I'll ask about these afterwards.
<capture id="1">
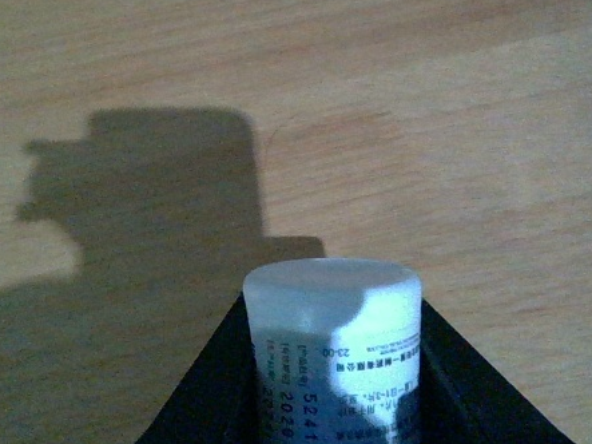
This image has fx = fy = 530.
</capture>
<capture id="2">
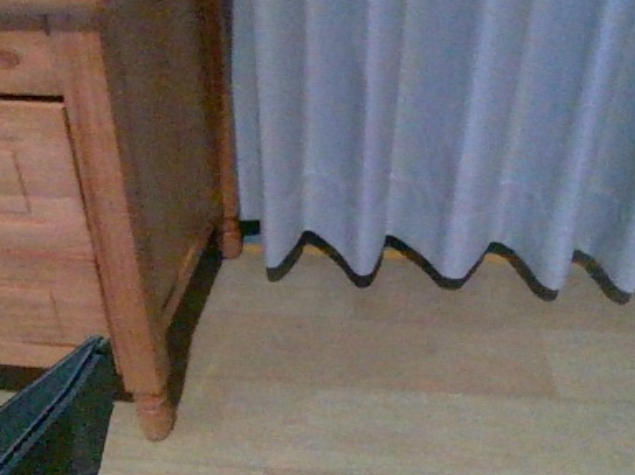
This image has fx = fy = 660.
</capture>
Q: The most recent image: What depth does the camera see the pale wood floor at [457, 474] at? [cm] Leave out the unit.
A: 71.5
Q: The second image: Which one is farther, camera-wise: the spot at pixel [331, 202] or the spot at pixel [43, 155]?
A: spot at pixel [331, 202]
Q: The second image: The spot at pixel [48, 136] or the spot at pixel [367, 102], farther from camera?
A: spot at pixel [367, 102]
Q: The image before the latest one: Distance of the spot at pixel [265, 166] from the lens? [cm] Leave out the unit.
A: 15.1
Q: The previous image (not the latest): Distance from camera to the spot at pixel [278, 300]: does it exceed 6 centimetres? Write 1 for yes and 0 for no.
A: 1
